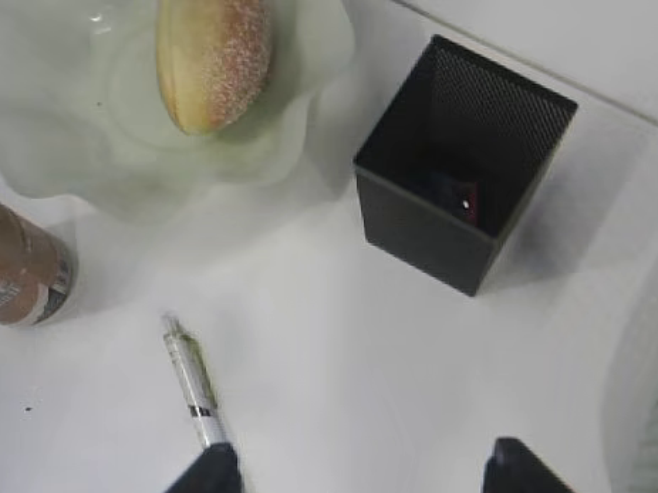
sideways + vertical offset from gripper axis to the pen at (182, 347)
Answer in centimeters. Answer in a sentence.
Move 9.3 cm left and 10.5 cm down.
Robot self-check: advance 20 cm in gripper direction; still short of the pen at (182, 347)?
Yes.
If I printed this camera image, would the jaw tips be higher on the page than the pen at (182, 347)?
No.
